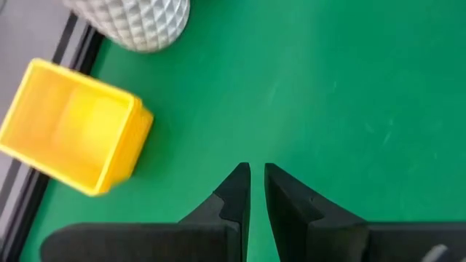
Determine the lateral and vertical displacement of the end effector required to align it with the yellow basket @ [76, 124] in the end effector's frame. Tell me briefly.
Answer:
The gripper should go 232 mm left and 45 mm down.
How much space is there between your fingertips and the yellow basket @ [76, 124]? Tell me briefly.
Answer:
My estimate: 318 mm.
